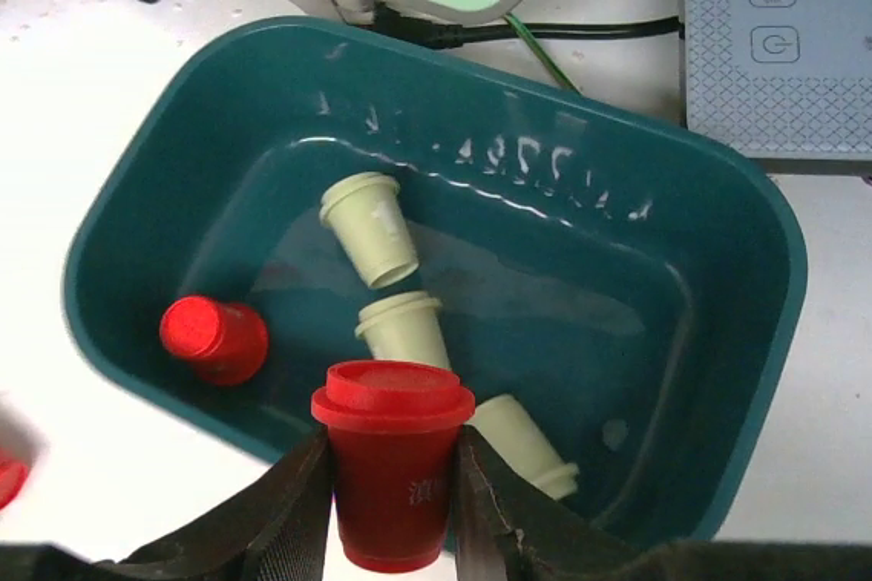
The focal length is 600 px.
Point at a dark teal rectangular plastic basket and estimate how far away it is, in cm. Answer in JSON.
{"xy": [612, 261], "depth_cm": 26.0}
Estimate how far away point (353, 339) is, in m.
0.27
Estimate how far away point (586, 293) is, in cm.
25.9
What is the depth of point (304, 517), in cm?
10.7
